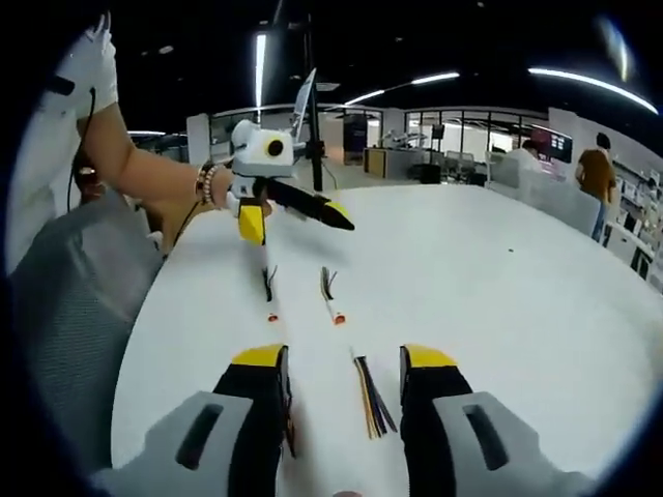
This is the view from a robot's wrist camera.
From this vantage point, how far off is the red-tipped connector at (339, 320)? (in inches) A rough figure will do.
~8 in
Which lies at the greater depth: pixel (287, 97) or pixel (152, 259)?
pixel (287, 97)
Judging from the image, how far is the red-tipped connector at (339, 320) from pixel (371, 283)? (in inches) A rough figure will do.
~3 in
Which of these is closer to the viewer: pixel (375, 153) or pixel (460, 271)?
pixel (460, 271)
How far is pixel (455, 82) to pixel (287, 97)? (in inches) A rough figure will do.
~165 in
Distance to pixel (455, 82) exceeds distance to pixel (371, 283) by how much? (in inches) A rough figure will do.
~118 in
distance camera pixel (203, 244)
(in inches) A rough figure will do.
~14 in
